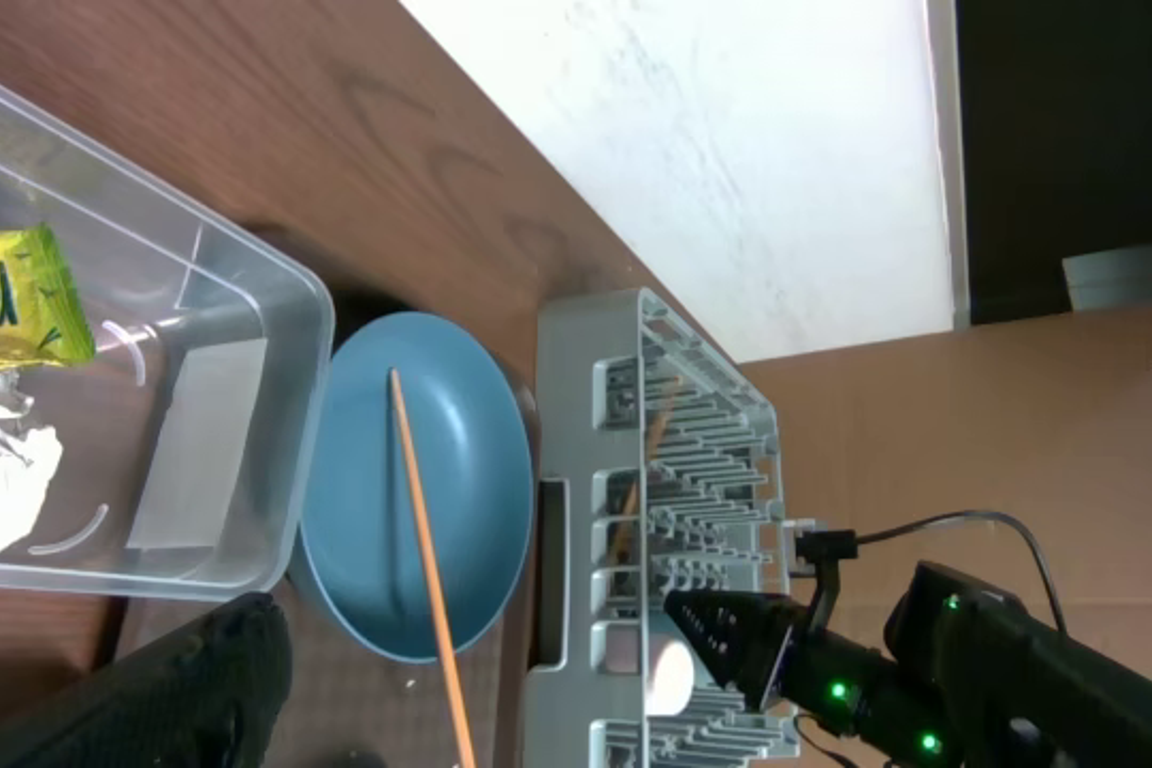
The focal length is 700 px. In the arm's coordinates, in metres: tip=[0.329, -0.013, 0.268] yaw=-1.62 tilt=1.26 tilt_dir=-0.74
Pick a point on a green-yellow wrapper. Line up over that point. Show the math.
Green-yellow wrapper: pixel (1, 301)
Spot straight below the gripper: left of the picture
Gap right in the picture ~ 0.003 m
Gap up in the picture ~ 0.103 m
Picture right, in the arm's axes = (cos(yaw), sin(yaw)) = (cos(-1.62), sin(-1.62)) = (-0.049, -0.999)
Picture up, in the arm's axes = (-sin(yaw), cos(yaw)) = (0.999, -0.049)
Move = gap right * picture right + gap up * picture up = 0.003 * (-0.049, -0.999) + 0.103 * (0.999, -0.049) = (0.103, -0.008) m
Target = tip + move = (0.329, -0.013) + (0.103, -0.008) = (0.432, -0.021) m
Distance to move = sqrt(0.103**2 + (-0.008)**2) = 0.103 m
Already lined up (within 0.02 m)? 0.103 >= 0.02, so no
